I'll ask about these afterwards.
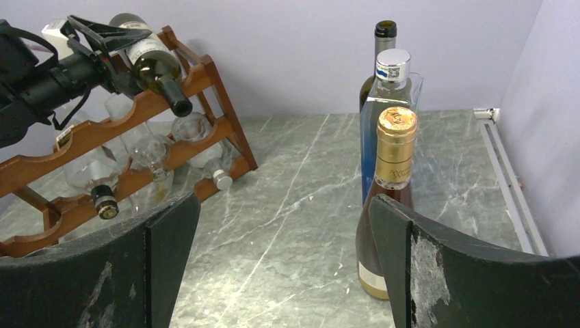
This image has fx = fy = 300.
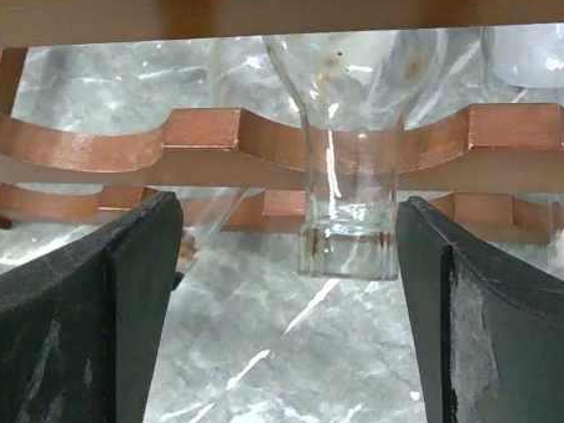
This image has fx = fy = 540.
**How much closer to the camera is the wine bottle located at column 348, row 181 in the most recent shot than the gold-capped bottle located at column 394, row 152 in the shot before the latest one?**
78 millimetres.

